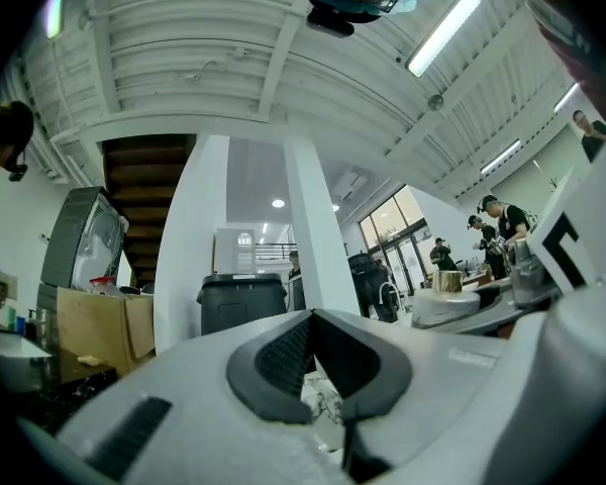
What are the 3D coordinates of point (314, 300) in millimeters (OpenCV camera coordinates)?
(61, 311, 789)

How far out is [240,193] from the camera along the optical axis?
446.8cm

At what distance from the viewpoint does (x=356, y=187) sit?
504.2 cm

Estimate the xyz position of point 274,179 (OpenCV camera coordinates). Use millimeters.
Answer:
(-853, -1858, 4261)

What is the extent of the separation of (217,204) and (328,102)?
199.6 cm

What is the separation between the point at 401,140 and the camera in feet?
5.477

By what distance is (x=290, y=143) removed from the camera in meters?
1.189

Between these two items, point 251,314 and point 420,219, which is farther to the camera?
point 420,219

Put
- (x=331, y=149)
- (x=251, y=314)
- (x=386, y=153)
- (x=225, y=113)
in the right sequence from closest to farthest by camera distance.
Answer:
(x=251, y=314) → (x=225, y=113) → (x=331, y=149) → (x=386, y=153)

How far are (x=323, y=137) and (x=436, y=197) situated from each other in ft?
10.480

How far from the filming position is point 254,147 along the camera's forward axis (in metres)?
3.256

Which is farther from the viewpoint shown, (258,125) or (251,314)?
(258,125)

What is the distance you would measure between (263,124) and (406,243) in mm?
5794

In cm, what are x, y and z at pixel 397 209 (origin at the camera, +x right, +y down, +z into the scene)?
(358.8, -123.8, 517.4)

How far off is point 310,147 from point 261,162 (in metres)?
3.013

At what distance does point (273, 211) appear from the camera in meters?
5.506

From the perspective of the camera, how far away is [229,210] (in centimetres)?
505.6

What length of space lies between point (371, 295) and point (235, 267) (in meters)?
1.580

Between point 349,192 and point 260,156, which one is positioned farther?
point 349,192

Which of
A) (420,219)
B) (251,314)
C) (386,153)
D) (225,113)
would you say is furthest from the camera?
(420,219)

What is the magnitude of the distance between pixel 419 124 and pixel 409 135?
0.208m

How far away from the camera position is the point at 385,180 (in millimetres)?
4889

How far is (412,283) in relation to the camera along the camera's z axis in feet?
15.352
